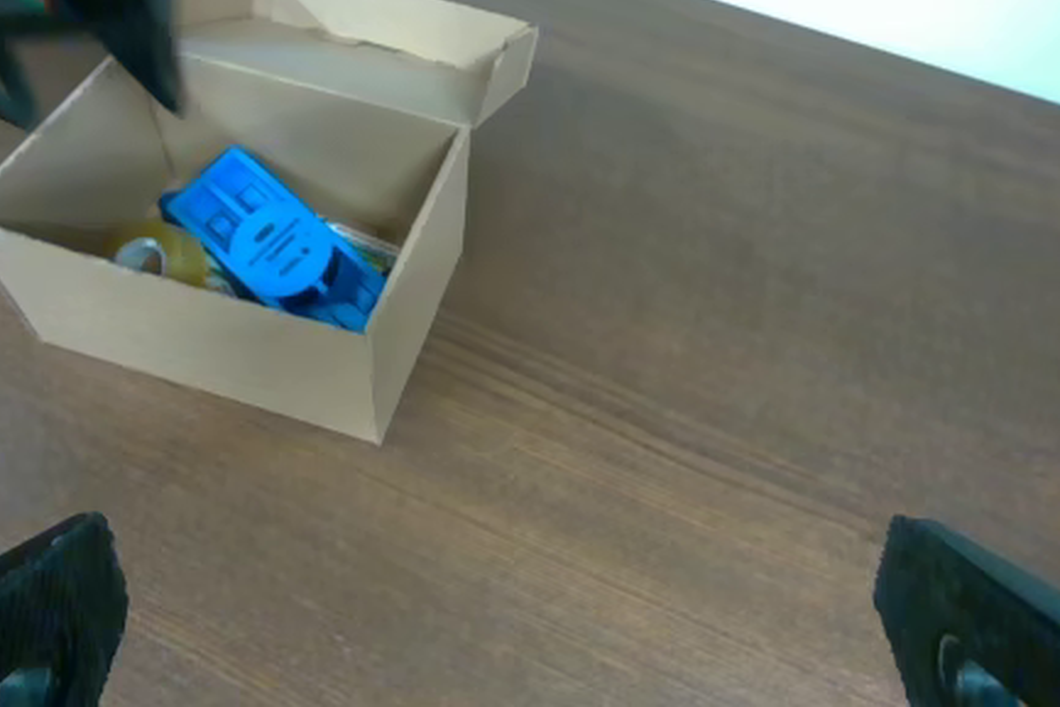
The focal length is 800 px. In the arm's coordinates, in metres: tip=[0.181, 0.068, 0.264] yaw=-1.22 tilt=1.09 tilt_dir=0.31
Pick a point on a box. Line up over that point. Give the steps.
Box: pixel (348, 72)
Spot straight below the gripper: below the picture
Offset right in the picture ≈ -0.076 m
Offset up in the picture ≈ 0.328 m
Picture right, in the arm's axes = (cos(yaw), sin(yaw)) = (cos(-1.22), sin(-1.22)) = (0.344, -0.939)
Picture up, in the arm's axes = (-sin(yaw), cos(yaw)) = (0.939, 0.344)
Move = offset right × picture right + offset up × picture up = -0.076 × (0.344, -0.939) + 0.328 × (0.939, 0.344) = (0.282, 0.184) m
New position = tip + move = (0.181, 0.068) + (0.282, 0.184) = (0.463, 0.252) m
Distance to move = √(0.282² + 0.184²) = 0.337 m
Lined up before the move (within 0.02 m)? 0.337 ≥ 0.02, so no
